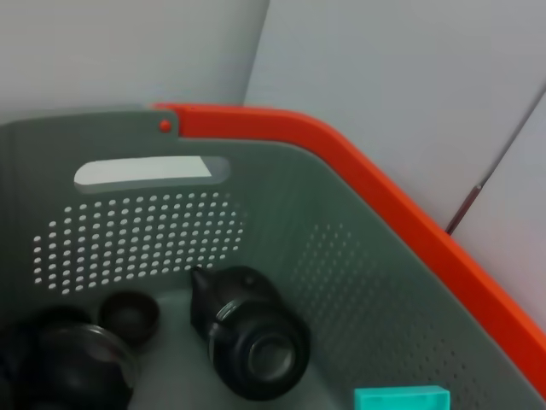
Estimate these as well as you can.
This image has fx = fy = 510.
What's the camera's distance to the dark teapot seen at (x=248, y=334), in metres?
Approx. 0.384 metres

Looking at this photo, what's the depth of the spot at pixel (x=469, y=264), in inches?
Approx. 12.3 inches

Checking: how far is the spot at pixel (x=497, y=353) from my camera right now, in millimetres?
Approx. 297 millimetres

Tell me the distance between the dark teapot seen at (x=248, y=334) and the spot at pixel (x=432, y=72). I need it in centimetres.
Approx. 24.1 centimetres

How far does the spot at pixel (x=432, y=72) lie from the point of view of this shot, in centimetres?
Approx. 39.5 centimetres

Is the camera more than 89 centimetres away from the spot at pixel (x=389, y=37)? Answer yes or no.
No

